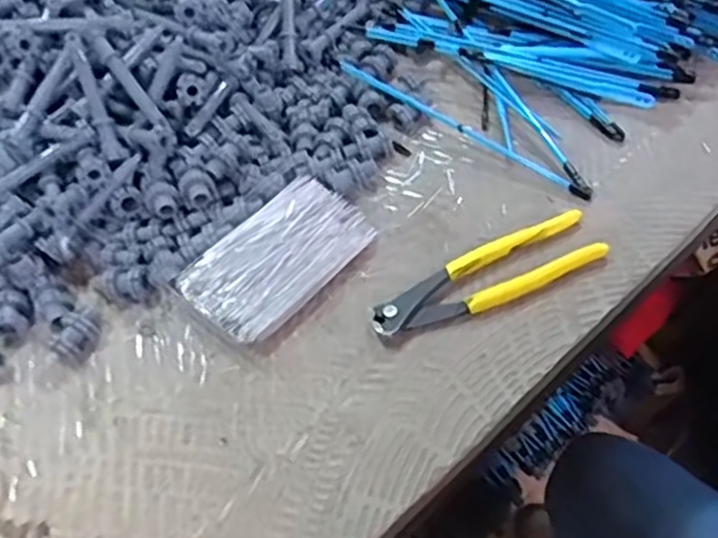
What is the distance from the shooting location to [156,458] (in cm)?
47.5

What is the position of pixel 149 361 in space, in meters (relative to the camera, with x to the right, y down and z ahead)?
(-0.136, 0.063, 0.522)

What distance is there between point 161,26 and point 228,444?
340mm

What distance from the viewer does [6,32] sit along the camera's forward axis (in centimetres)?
59.0

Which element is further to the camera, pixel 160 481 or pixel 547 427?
pixel 547 427

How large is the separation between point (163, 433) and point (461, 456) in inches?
7.49

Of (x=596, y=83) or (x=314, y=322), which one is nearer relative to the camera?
(x=314, y=322)

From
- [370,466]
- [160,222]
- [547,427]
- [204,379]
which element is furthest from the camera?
[547,427]

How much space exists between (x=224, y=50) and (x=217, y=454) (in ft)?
1.053

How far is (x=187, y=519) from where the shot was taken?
44.5 centimetres

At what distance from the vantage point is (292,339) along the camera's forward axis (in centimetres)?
50.3

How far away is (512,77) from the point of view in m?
0.595

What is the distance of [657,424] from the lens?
107.2 cm

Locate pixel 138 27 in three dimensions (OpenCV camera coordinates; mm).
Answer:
(-169, -191, 622)

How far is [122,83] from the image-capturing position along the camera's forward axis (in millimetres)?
581

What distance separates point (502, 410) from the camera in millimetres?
436

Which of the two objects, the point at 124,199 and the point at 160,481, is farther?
the point at 124,199

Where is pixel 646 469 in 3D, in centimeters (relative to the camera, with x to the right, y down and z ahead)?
(25.6, 18.0, 61.1)

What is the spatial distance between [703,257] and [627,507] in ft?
1.022

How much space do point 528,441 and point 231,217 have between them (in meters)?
0.550

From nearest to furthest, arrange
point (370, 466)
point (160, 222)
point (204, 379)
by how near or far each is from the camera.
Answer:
point (370, 466), point (204, 379), point (160, 222)

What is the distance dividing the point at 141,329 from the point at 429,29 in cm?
34.2

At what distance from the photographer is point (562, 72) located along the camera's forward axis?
1.905 ft
